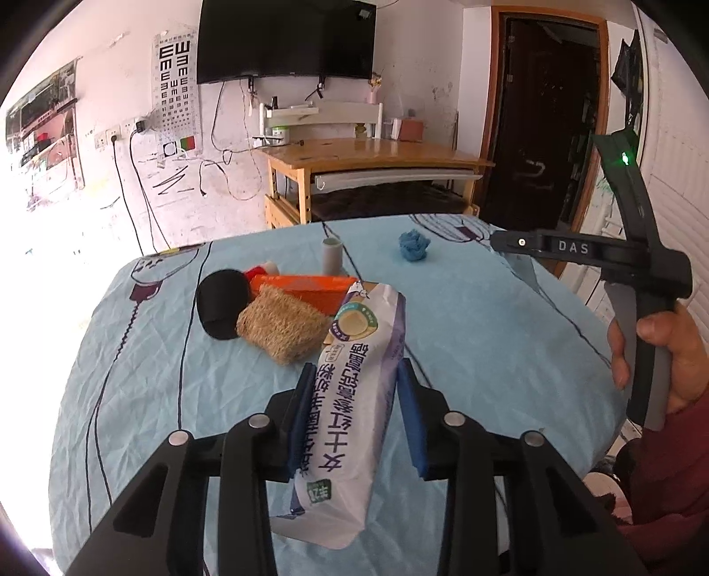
Query: How far back from the lens is the orange box at (306, 284)?
Result: The distance from the camera to the orange box at (306, 284) is 222 mm.
Query: The dark doorway at (545, 115) — depth?
Result: The camera depth at the dark doorway at (545, 115) is 1360 mm.
Query: At what distance from the camera does the crumpled blue wad at (414, 246) appear?
Result: Measured from the camera, the crumpled blue wad at (414, 246) is 293 mm away.
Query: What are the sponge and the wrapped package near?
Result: They are at a table covered with a blue cloth, in a room with marked white walls.
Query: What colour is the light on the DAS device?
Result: The light is green.
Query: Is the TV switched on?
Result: No, its screen is dark.
